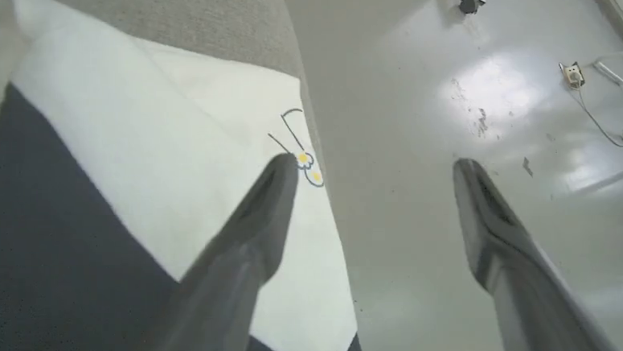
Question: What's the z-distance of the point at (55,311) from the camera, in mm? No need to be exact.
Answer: 148 millimetres

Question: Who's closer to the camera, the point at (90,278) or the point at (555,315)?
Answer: the point at (555,315)

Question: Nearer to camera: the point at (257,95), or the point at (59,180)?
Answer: the point at (59,180)

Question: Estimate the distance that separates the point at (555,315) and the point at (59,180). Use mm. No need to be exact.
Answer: 155 millimetres

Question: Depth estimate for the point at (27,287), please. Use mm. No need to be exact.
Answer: 143 millimetres

